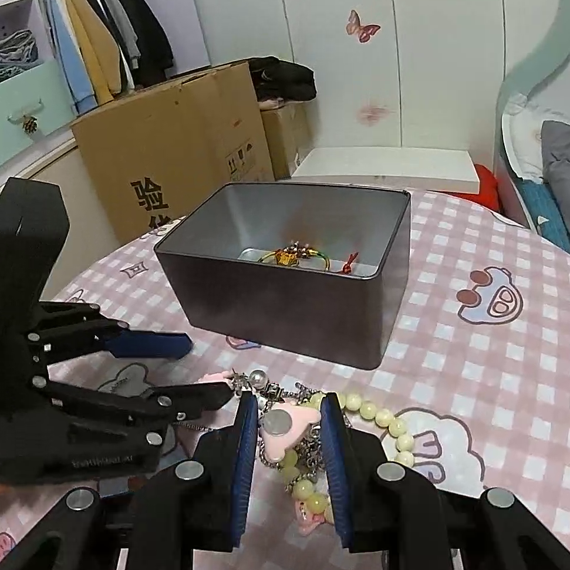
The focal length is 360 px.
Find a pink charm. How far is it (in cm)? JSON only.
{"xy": [286, 422], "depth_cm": 12.3}
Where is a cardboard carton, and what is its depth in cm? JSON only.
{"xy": [165, 146], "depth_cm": 77.3}
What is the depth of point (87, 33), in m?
0.756
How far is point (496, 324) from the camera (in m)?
0.208
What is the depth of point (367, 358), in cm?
19.8
